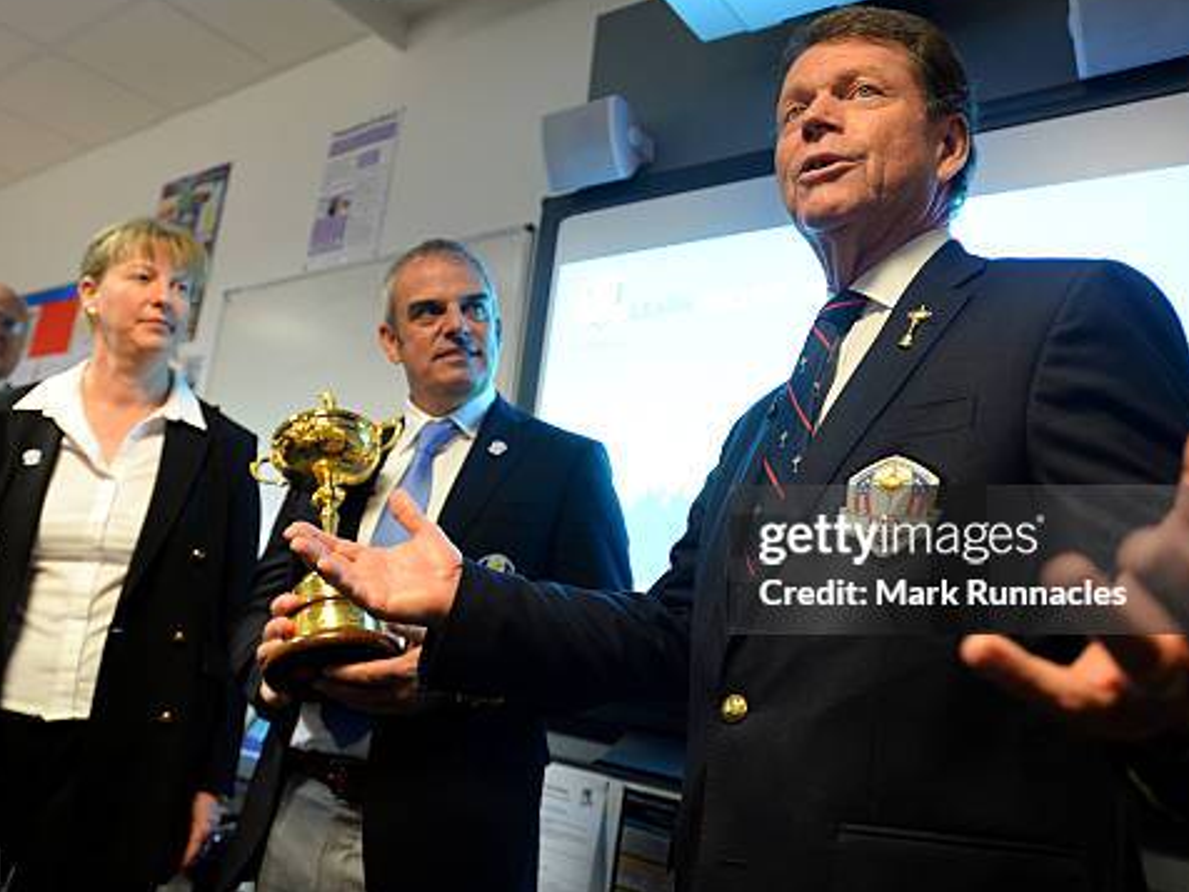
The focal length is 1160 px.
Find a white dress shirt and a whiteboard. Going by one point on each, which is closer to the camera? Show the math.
White dress shirt: pixel (375, 508), depth ≈ 147.1 cm
Whiteboard: pixel (335, 343), depth ≈ 261.7 cm
Comparison: 147.1 < 261.7
Closer: white dress shirt
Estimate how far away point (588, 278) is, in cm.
212.0
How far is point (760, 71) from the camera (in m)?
2.041
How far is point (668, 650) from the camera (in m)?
1.066
